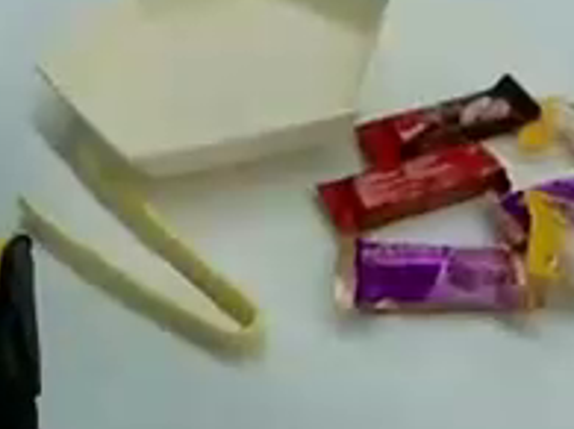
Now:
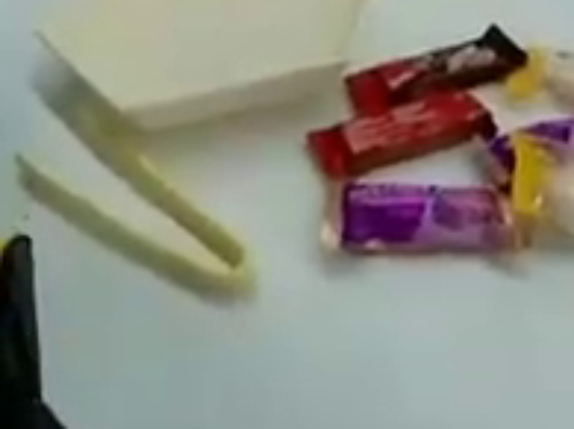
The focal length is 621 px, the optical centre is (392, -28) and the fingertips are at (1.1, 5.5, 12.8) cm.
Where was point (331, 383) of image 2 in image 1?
out of view
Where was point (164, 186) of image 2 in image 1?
[169, 236]
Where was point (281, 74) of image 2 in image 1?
[291, 127]
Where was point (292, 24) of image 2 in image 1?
[301, 70]
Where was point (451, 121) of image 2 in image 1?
[465, 176]
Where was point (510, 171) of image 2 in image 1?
[525, 231]
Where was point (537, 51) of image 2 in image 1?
[550, 103]
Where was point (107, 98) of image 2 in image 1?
[111, 144]
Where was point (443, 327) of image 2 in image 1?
[455, 388]
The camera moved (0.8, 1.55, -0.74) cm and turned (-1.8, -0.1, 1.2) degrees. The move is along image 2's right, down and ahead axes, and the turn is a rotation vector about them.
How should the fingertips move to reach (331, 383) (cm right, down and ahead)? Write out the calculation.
Match in image 1: out of view, so can't triangulate
Estimated depth ≈ 18.2 cm
Right of the camera ≈ -2.1 cm
Down from the camera ≈ 14.4 cm
From the fingertips = (right, down, depth) − fingertips = (-2.1, 14.4, 18.2) − (1.1, 5.5, 12.8) = (-3.2, 8.9, 5.4) cm
Between the fingers? no
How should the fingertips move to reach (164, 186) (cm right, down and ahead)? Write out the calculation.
Match in image 1: (169, 236)
Lens distortion: too large to triangulate
Estimated depth ≈ 26.3 cm
Right of the camera ≈ -10.6 cm
Down from the camera ≈ 10.0 cm
From the fingertips = (right, down, depth) − fingertips = (-10.6, 10.0, 26.3) − (1.1, 5.5, 12.8) = (-11.7, 4.5, 13.5) cm
Between the fingers? no
